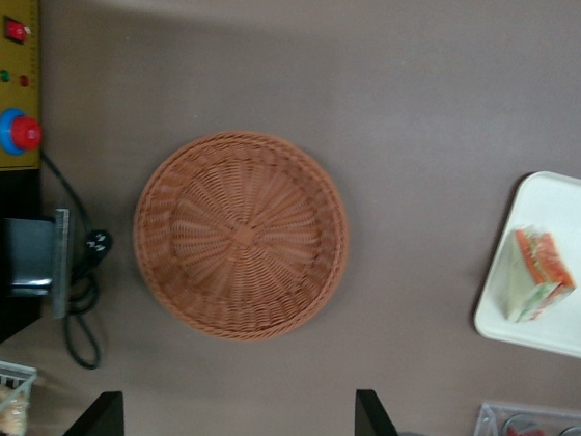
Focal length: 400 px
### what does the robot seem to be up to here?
probably moving food between containers

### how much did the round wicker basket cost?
there's no way to tell its price from the photo.

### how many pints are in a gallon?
eight pints

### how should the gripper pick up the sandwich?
gently, without squashing it

### Please tell me the depth of the basket located at (x=240, y=234) as seen from the camera.
The basket located at (x=240, y=234) sits 58.8 centimetres from the camera.

